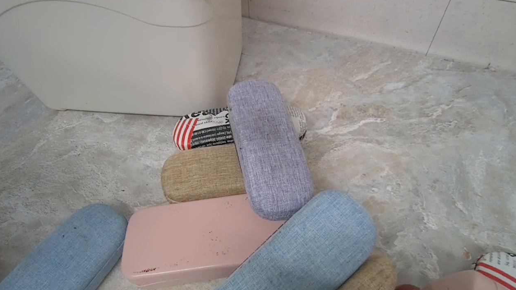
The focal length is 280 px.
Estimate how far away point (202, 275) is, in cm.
25.5
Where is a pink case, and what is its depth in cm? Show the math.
Location: (189, 242)
Edge pixels: (196, 201), (207, 279)
Apparent span = √((207 − 196)² + (279 − 201)²) = 79 px
Physical span ≈ 7.1 cm
Distance = focal length × physical span ÷ apparent span = 280 × 7.1 ÷ 79 = 25.2 cm
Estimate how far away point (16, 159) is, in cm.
36.1
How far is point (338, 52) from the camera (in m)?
0.449
